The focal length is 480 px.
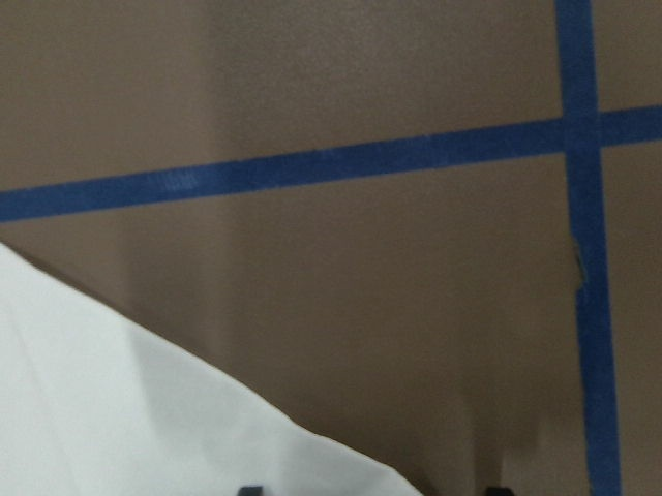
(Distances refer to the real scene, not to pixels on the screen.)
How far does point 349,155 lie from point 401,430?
8.9cm

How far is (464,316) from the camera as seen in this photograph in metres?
0.15

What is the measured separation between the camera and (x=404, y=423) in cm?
15.4

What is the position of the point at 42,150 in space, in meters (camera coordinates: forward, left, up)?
(0.154, 0.093, 0.031)

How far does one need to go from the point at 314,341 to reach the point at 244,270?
3.2cm

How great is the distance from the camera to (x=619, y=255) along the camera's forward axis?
14.4cm

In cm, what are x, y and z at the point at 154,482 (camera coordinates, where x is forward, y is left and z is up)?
(16.0, 6.0, -7.9)

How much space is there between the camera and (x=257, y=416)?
15.5cm

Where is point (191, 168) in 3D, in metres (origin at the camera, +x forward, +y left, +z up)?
(0.151, 0.044, 0.025)

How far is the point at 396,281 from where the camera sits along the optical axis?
150 millimetres

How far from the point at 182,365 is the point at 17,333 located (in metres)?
0.06

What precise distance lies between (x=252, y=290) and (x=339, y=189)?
4.3 cm

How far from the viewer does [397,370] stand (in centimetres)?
15.3

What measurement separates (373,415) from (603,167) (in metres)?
0.10

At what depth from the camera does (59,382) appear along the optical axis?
0.525 ft

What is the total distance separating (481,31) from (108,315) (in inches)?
5.74

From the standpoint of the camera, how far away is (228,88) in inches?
5.81

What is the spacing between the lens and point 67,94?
15.2 centimetres
